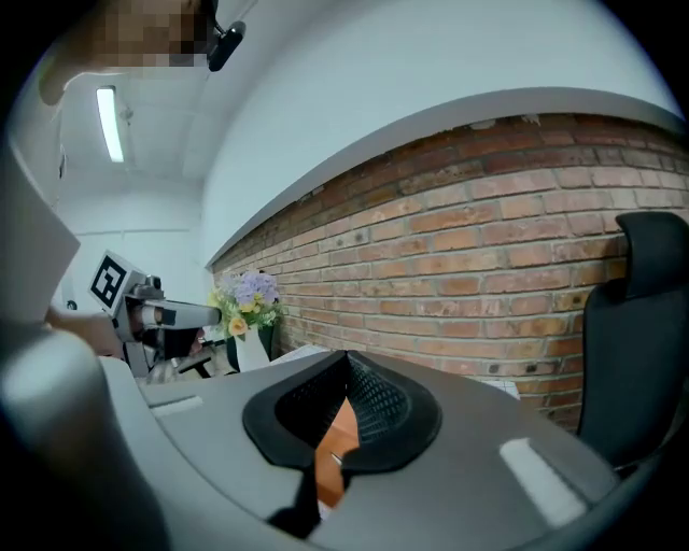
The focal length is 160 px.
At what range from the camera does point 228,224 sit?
101.7 centimetres

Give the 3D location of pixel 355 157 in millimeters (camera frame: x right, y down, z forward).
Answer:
(28, -335, 419)

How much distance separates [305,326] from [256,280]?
1.606ft

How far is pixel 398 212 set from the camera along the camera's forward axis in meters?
0.445

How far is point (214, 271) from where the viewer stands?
2.205m

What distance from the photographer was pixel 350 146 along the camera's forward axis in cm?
37.1

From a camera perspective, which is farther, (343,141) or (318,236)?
(318,236)

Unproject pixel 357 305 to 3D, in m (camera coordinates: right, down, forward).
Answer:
(0.041, 0.118, 0.562)

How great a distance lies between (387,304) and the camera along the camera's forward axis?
0.493 m

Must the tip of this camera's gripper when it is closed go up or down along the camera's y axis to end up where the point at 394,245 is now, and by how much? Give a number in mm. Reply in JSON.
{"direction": "up", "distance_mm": 128}

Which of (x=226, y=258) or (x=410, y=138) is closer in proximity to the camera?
(x=410, y=138)

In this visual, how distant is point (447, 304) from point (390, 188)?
14.50 inches

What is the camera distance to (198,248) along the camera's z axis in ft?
7.272

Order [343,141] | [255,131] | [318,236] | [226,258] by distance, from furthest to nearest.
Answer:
[226,258]
[255,131]
[318,236]
[343,141]

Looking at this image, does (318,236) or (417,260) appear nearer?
(417,260)

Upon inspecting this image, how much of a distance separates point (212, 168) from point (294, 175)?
2127mm

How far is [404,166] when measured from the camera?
416 mm

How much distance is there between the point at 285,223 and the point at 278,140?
0.397 m

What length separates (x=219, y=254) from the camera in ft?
4.926

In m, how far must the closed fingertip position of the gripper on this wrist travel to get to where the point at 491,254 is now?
0.418

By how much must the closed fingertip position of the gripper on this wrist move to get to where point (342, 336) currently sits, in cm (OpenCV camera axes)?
(-0.7, 20.5, 51.2)

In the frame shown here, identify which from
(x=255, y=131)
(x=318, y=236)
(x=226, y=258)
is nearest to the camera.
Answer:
(x=318, y=236)

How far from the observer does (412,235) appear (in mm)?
428

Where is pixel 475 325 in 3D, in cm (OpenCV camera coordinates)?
(33.0, 13.9, 34.1)

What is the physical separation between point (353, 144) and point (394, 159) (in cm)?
14.4

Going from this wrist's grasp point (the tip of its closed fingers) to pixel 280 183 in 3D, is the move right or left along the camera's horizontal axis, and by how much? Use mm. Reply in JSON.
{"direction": "left", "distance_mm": 251}

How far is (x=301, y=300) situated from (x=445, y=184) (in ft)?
2.370
